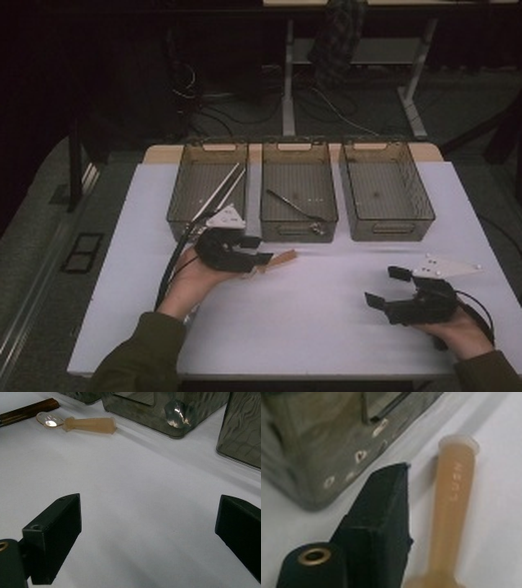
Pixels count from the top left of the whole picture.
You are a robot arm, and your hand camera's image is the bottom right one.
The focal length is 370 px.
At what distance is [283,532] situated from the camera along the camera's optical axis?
17.3cm

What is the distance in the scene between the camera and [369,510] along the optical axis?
3.24 inches

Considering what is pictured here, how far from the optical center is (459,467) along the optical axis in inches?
6.95

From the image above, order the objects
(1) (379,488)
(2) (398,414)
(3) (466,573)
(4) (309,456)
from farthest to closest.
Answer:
(2) (398,414), (3) (466,573), (4) (309,456), (1) (379,488)

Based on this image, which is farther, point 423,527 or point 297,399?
point 423,527

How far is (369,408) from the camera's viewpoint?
15.4cm

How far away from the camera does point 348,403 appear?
5.51 inches

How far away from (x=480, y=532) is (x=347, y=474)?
6.8cm

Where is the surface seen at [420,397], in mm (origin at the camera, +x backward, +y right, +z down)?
(-197, 16, -50)

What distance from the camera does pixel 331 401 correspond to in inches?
5.14

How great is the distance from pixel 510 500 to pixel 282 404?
0.12 m

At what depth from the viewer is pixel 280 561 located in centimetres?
16.6

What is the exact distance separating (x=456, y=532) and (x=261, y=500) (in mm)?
90

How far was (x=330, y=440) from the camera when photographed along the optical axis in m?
0.15

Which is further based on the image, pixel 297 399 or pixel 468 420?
pixel 468 420

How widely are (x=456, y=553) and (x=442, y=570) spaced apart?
0.01 m

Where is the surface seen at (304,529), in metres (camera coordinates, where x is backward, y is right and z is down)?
(-0.174, -0.038, 0.017)

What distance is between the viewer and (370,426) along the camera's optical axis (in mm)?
167

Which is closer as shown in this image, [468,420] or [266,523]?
[266,523]

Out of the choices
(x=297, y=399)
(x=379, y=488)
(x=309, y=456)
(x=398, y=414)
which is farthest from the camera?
(x=398, y=414)

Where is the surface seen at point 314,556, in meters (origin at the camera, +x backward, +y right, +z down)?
(-0.074, -0.014, 0.013)

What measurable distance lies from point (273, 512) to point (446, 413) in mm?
109

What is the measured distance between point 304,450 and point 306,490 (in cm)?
2.7
